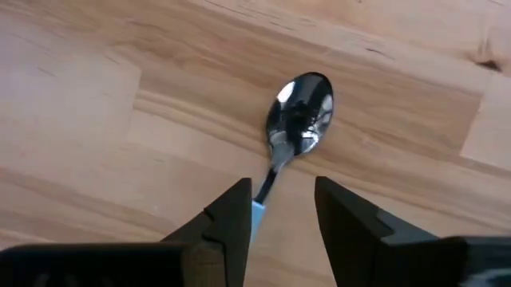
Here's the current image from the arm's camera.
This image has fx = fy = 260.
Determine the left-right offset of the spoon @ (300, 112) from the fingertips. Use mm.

9 to the right

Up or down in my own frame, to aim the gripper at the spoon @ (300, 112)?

up

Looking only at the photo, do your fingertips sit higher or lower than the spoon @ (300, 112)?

lower

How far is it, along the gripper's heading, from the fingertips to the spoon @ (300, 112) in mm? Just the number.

29

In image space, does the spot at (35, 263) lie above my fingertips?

no

